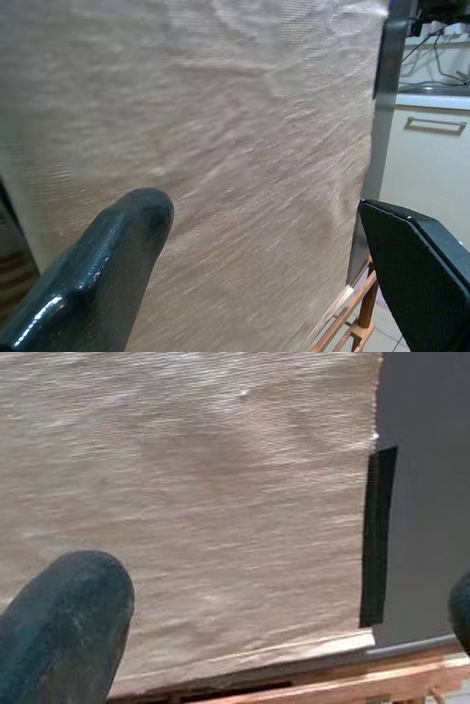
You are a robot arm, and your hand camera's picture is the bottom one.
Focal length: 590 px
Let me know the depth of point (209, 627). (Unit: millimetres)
362 millimetres from the camera.
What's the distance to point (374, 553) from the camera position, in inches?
Maybe 14.0 inches.
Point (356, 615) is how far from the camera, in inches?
Maybe 14.7 inches.
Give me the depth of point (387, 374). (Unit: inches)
12.1 inches, roughly.
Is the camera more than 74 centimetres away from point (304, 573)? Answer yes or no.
No.
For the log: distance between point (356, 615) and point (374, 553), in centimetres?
Approximately 4.4 centimetres.
